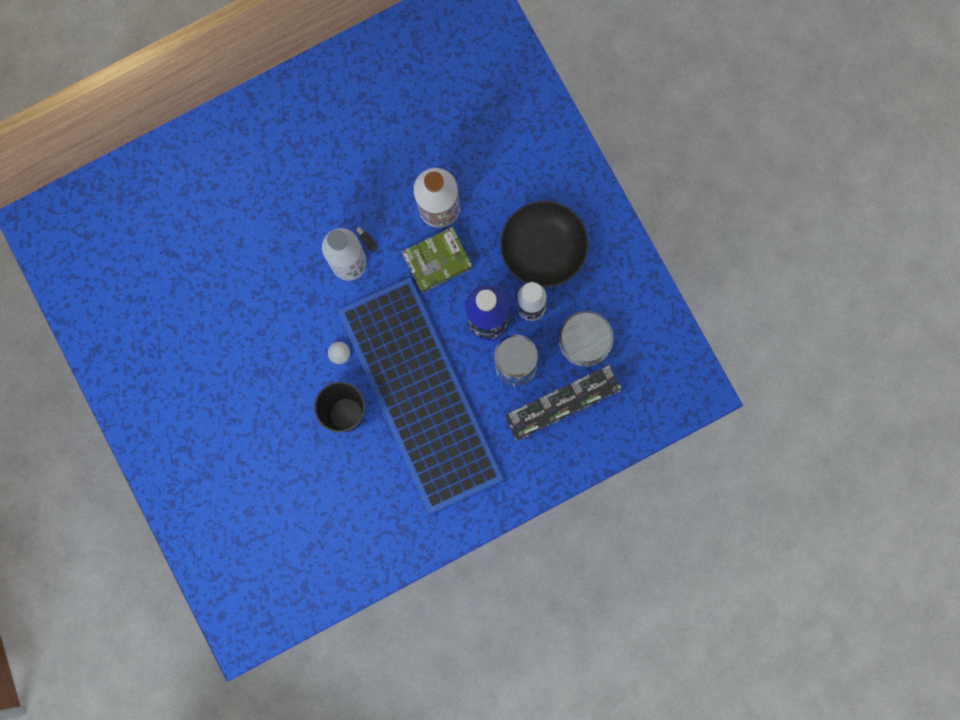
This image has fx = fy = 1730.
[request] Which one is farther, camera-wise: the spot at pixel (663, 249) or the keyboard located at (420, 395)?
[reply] spot at pixel (663, 249)
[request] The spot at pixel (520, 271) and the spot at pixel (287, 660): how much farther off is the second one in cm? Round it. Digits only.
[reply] 63
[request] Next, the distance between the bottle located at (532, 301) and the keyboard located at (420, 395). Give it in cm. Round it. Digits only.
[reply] 25
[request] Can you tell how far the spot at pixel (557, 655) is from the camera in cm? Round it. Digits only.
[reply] 337
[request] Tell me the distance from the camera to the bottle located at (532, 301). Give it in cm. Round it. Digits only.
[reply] 262
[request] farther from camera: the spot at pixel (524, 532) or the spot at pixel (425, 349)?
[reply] spot at pixel (524, 532)
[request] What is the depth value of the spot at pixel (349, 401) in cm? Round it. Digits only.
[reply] 274
